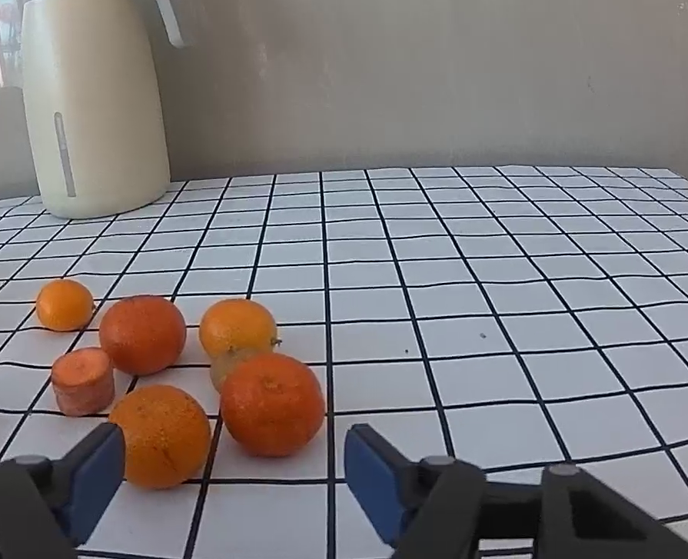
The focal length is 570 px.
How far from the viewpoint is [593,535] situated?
0.08 metres

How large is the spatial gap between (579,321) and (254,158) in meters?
0.42

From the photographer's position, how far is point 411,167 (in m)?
0.63

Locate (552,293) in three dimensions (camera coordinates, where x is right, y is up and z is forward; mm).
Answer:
(129, -7, 337)

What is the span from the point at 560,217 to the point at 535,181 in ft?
0.34

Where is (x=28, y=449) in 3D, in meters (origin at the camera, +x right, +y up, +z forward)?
(-0.133, -0.073, 0.211)

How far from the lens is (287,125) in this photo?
0.60 metres

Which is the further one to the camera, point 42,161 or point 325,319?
point 42,161

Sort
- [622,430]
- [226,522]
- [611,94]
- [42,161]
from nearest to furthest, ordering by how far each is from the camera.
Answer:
1. [226,522]
2. [622,430]
3. [42,161]
4. [611,94]

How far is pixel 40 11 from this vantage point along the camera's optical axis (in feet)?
1.38

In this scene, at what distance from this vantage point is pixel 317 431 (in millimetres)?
229

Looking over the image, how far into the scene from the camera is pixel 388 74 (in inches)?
23.05

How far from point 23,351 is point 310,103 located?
412mm

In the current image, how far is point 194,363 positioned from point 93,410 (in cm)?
5.8

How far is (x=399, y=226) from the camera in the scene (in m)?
0.45

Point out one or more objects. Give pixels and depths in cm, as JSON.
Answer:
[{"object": "counter", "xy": [520, 317], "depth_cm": 31.2}]

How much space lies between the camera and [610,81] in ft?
1.94

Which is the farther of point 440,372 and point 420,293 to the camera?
point 420,293
